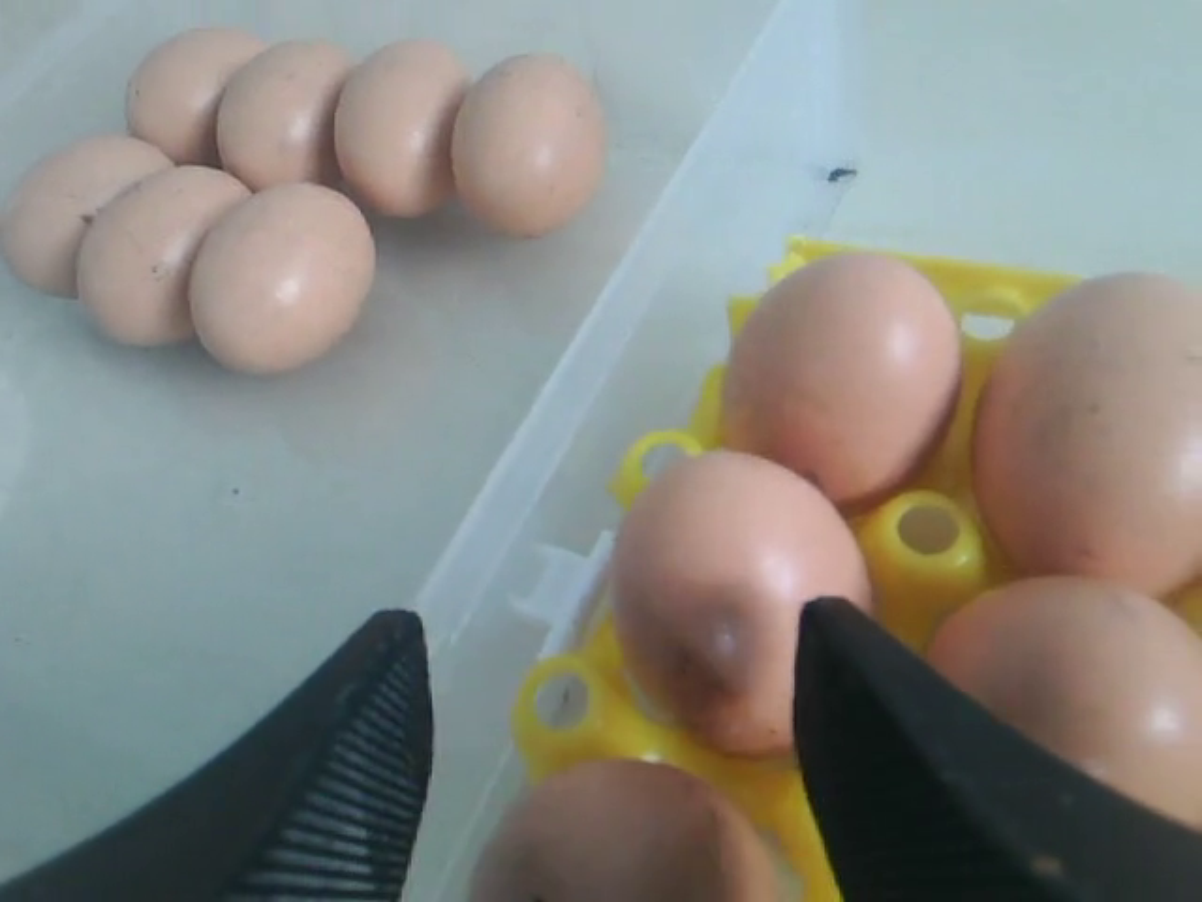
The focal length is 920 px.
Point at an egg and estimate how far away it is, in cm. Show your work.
Pixel: (731, 592)
Endpoints: (663, 715), (796, 477)
Span in pixels = sqrt((796 - 663)^2 + (715 - 477)^2) = 273 px
Real span ≈ 4.3 cm
Distance = focal length * real span / span in pixels = 920 * 4.3 / 273 = 14.5 cm
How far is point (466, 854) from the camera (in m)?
0.185
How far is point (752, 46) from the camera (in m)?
0.325
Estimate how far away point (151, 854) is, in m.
0.067
